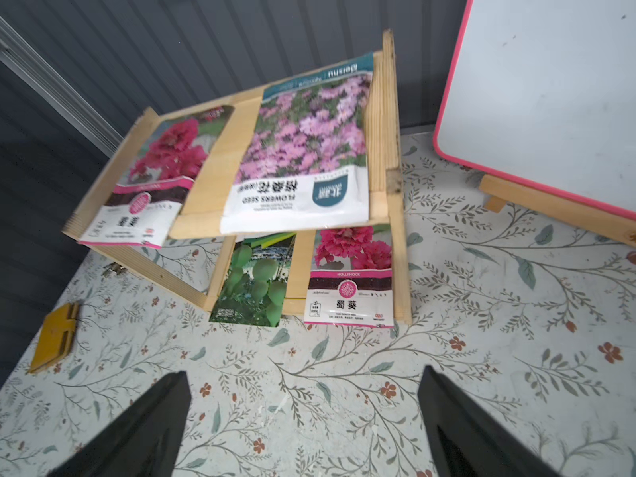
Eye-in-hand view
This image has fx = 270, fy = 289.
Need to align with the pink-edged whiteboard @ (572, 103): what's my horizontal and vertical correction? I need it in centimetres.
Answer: 25.9 right, 7.7 up
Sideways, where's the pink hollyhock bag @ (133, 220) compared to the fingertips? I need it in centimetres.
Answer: 16.6 left
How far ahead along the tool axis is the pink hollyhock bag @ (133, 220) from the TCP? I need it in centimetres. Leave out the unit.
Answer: 16.9
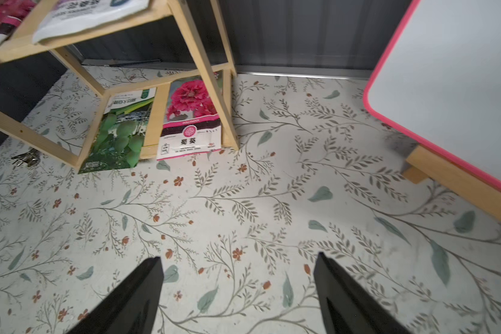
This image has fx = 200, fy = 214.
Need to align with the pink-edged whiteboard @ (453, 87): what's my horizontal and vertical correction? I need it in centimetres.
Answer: 19.9 right, 5.5 up
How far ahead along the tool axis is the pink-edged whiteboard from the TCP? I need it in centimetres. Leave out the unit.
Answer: 13.5
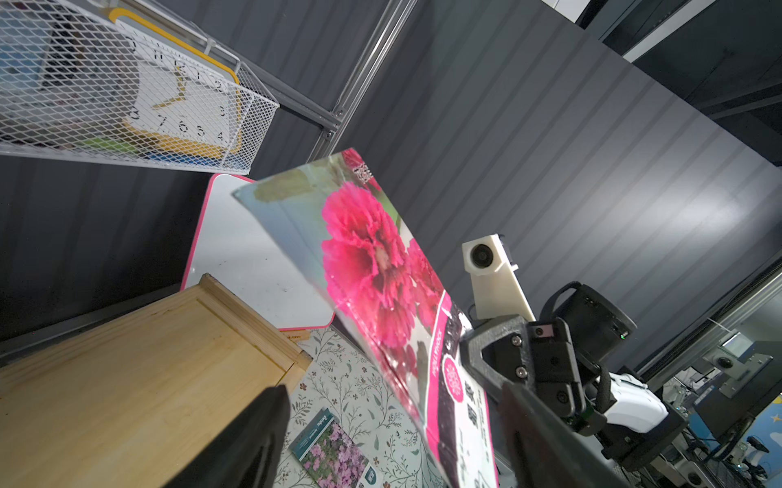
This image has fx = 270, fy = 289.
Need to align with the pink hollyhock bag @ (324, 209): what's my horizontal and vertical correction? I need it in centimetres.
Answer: 2.5 left, 5.2 up
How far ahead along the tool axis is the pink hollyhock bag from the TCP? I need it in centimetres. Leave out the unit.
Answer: 3.6
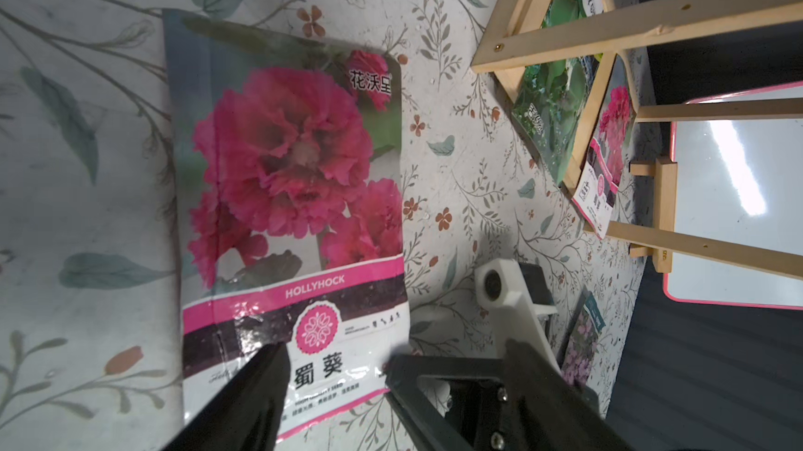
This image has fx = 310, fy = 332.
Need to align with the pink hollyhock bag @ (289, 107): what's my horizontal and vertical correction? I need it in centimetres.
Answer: 4.6 left, 5.4 up
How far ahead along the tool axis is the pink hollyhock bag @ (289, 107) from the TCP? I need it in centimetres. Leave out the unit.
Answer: 7.5
